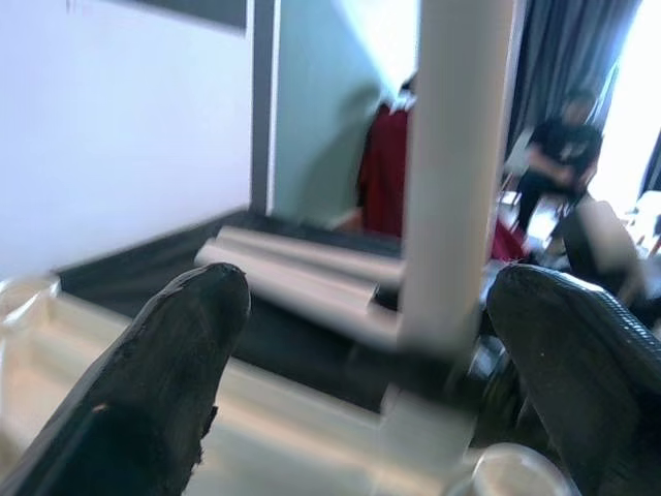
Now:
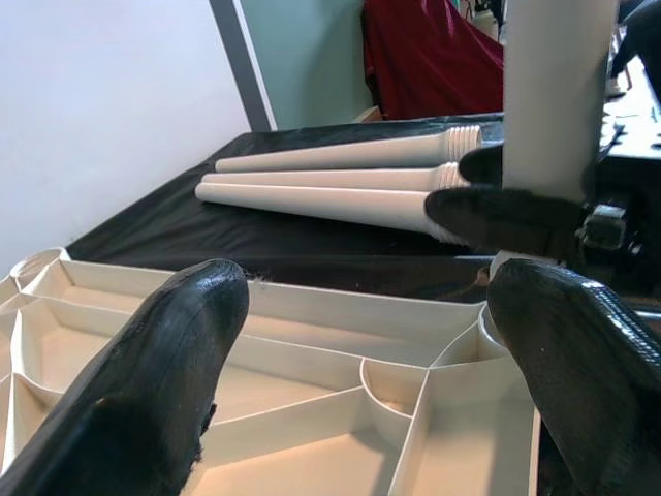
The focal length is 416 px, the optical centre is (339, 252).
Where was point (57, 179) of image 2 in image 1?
[68, 206]
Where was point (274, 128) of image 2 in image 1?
[271, 209]
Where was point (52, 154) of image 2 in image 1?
[72, 181]
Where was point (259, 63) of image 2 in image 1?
[276, 149]
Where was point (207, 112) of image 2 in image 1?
[219, 179]
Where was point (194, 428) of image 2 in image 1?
on the gripper
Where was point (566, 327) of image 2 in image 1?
on the gripper
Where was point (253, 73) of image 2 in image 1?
[268, 157]
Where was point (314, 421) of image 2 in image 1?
out of view
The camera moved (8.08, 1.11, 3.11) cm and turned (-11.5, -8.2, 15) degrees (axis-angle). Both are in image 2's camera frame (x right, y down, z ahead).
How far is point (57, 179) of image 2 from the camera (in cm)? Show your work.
Match in image 1: (68, 206)
Lens distortion: too large to triangulate
Depth by eye ≈ 56.7 cm
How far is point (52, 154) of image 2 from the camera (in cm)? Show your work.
Match in image 1: (72, 181)
Lens distortion: too large to triangulate
Depth by eye ≈ 56.3 cm
